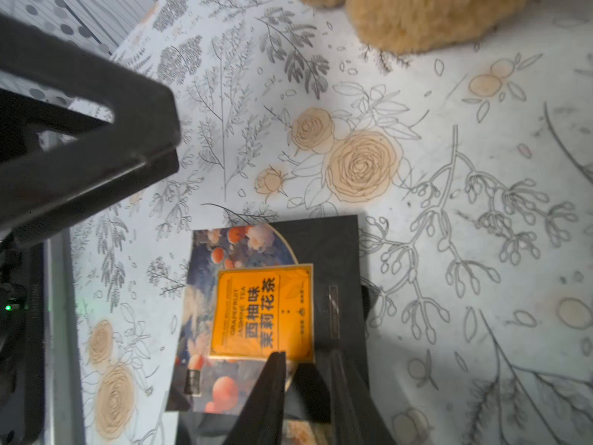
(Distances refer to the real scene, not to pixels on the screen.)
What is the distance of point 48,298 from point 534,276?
0.337 metres

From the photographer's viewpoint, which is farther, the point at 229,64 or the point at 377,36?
the point at 229,64

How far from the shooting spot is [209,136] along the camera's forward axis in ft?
0.633

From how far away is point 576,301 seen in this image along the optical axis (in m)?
0.079

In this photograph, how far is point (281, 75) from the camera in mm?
175

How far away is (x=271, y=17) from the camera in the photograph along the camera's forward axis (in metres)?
0.198

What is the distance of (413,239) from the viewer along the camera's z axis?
0.108m

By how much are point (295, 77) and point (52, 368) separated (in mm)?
272

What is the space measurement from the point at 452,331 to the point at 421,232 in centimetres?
3.8

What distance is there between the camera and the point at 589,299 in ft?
0.256

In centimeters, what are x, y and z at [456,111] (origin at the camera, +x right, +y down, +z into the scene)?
(7.6, -4.9, 11.4)

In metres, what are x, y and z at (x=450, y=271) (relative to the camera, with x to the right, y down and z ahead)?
(0.063, 0.018, 0.098)

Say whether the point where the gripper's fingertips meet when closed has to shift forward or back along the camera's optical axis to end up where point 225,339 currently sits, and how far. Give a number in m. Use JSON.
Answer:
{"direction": "forward", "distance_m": 0.020}

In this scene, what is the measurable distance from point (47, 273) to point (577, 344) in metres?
0.360

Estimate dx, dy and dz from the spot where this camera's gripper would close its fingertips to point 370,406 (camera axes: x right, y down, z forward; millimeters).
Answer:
(15, -5, -29)

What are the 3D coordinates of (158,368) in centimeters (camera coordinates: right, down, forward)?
(-8.2, 8.2, 15.4)

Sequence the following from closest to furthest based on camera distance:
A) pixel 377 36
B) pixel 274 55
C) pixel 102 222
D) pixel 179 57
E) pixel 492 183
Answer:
pixel 492 183 → pixel 377 36 → pixel 274 55 → pixel 102 222 → pixel 179 57

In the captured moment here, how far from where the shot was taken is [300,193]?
0.142 meters

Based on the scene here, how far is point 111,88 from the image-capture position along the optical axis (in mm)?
64

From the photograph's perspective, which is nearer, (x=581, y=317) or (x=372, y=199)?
(x=581, y=317)

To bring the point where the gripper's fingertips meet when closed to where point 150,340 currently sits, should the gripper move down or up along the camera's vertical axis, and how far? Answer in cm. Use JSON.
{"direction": "down", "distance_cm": 2.0}

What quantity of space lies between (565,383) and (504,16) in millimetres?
130

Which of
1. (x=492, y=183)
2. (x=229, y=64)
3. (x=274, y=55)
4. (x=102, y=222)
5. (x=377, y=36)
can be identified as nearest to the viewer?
(x=492, y=183)

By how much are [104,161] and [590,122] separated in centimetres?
16.4

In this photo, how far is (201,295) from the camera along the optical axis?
12.7 centimetres

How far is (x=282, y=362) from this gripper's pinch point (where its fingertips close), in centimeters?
1.2

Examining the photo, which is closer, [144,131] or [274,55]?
[144,131]
